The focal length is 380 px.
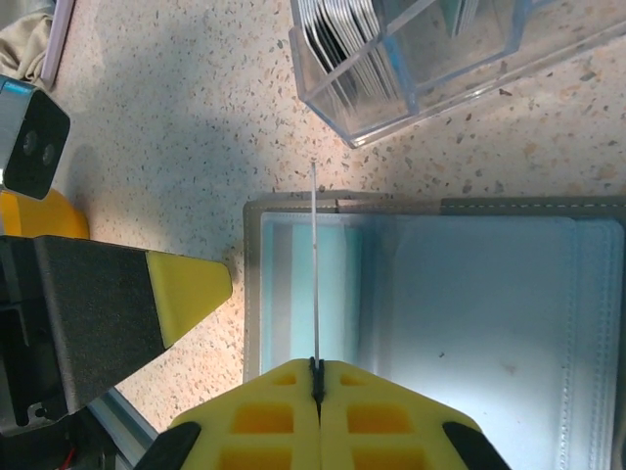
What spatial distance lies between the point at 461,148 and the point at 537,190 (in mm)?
27

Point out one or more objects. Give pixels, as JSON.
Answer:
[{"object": "credit card", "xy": [314, 264]}]

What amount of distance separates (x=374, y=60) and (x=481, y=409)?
0.368 ft

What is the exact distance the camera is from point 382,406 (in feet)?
0.232

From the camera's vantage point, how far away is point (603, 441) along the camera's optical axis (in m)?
0.102

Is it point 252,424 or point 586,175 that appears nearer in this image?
point 252,424

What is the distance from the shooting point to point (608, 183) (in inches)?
3.94

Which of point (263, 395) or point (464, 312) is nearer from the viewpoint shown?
point (263, 395)

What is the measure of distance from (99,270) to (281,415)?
0.091 metres

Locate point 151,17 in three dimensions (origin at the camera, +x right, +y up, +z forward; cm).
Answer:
(-11.5, 15.6, 26.7)

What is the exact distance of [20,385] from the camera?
128 mm

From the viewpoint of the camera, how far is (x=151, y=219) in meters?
0.277

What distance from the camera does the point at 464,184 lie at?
0.412 ft

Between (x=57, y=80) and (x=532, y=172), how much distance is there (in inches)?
19.29

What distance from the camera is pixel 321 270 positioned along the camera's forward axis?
0.154 meters

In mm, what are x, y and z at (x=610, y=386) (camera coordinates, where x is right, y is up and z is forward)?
(78, -39, 100)

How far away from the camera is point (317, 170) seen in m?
0.168
